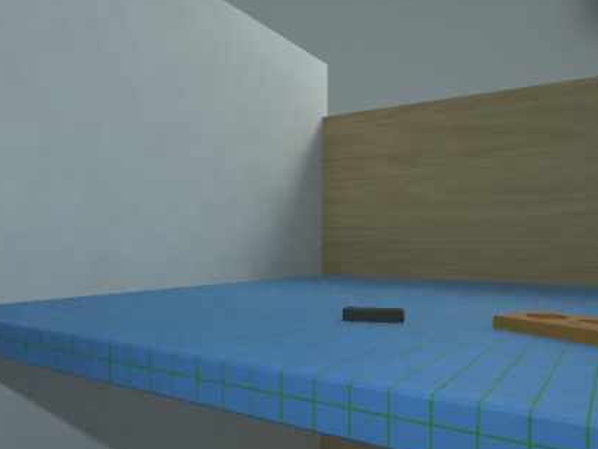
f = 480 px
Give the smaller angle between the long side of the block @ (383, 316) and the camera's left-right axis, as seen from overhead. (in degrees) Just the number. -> 16
